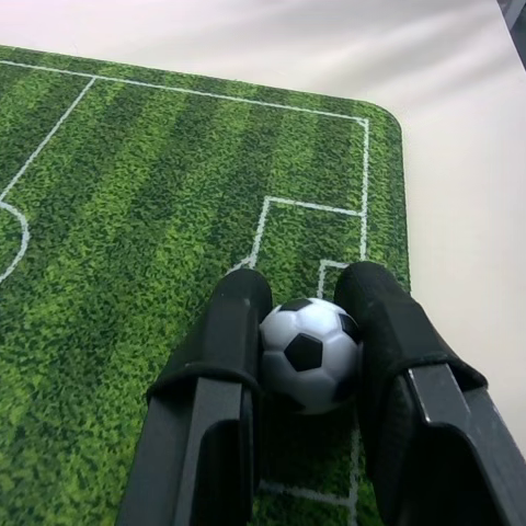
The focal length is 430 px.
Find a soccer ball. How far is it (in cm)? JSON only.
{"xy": [310, 358], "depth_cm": 7.6}
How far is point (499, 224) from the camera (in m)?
0.139
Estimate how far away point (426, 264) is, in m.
0.126
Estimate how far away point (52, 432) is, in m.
0.086
